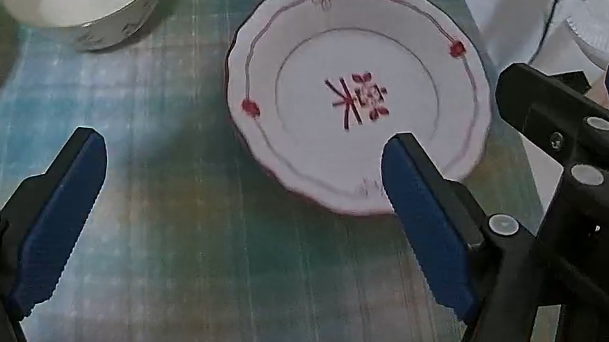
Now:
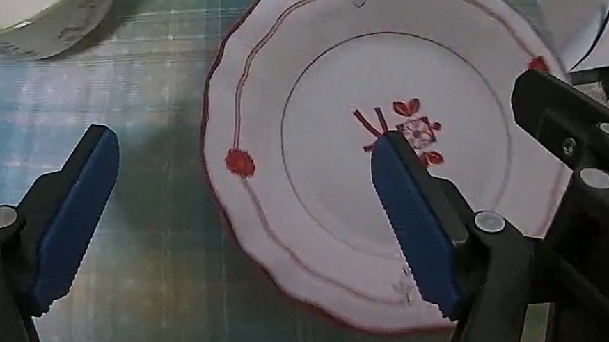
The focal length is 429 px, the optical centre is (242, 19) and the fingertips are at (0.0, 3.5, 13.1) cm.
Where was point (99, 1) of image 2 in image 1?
[149, 6]
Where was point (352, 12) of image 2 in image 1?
[322, 14]
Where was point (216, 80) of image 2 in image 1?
[231, 60]
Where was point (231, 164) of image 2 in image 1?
[245, 107]
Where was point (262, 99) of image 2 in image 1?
[261, 73]
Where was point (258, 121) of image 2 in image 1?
[260, 87]
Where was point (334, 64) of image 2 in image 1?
[310, 50]
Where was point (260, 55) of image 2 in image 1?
[259, 44]
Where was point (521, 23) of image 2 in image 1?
[447, 20]
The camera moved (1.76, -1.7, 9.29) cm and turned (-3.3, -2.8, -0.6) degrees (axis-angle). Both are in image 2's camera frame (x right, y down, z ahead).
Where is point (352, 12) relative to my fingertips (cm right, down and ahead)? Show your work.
Match in image 1: (322, 14)
Lens distortion: small
Corrected for the turn = (322, 14) rotated by (3.3, 2.8, 0.6) degrees = (344, -10)
Disparity in y = -10 - 12 = -22 px
Pixels from centre = -10 - 19 = -29 px
Depth = (focal length · move down - pixels from centre · move ahead) / disparity = (429 · (-1.7) - (-29) · 9.29) / (-22) = (-729.3 - (-269.41)) / (-22) = -459.89 / (-22) = 20.9 cm
Right of the camera = (x - centre x) · depth / focal length = (352 - 242) · 20.9 / 429 = 5.4 cm
Down from the camera = (y - centre y) · depth / focal length = (12 - 19) · 20.9 / 429 = -0.3 cm
Offset = (right, down, depth) - fingertips = (5.4, -0.3, 20.9) - (0.0, 3.5, 13.1) = (5.4, -3.8, 7.8) cm
Between the fingers? no
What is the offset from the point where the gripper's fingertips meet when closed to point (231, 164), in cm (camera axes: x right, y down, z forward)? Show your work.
Match in image 1: (245, 107)
Lens distortion: small
Corrected for the turn = (245, 107) rotated by (3.3, 2.8, 0.6) degrees = (265, 82)
Disparity in y = 82 - 164 = -82 px
Pixels from centre = 82 - 19 = 63 px
Depth = (focal length · move down - pixels from centre · move ahead) / disparity = (429 · (-1.7) - 63 · 9.29) / (-82) = (-729.3 - 585.27) / (-82) = -1314.57 / (-82) = 16.0 cm
Right of the camera ≈ -0.4 cm
Down from the camera ≈ 5.7 cm
Offset = (right, down, depth) - fingertips = (-0.4, 5.7, 16.0) - (0.0, 3.5, 13.1) = (-0.4, 2.2, 2.9) cm
Between the fingers? no
